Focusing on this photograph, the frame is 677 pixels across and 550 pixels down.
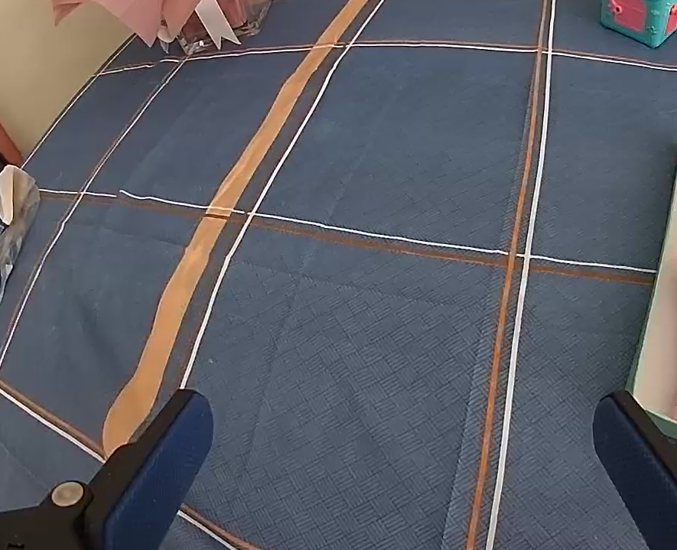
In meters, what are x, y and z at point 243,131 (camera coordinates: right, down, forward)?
(-0.089, -0.130, 0.412)

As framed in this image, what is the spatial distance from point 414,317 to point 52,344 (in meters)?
0.299

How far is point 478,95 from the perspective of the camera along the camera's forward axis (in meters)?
0.356

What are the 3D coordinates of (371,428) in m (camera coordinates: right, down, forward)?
(0.016, 0.083, 0.244)

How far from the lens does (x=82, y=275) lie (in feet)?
1.226

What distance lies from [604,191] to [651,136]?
0.076 metres

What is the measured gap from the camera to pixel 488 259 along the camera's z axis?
27.9cm

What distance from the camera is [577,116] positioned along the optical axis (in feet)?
1.039

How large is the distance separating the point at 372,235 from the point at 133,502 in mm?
256

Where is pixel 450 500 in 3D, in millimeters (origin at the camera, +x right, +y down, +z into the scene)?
(53, 114, 211)

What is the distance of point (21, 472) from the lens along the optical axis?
11.20 inches

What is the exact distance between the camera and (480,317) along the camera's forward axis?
261 millimetres

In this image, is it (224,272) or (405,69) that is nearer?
(224,272)

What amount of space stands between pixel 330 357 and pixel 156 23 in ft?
1.295

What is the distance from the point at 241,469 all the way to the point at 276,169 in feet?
0.754

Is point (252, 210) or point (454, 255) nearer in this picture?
point (454, 255)

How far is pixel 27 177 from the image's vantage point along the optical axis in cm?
45.9

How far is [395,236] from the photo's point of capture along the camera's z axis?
306 mm

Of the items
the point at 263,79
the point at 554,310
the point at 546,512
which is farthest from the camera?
the point at 263,79

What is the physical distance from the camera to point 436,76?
0.382 meters

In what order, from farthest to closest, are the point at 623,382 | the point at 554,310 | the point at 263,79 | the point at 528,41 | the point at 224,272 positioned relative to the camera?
1. the point at 263,79
2. the point at 528,41
3. the point at 224,272
4. the point at 554,310
5. the point at 623,382

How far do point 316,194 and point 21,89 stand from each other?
1.265 metres
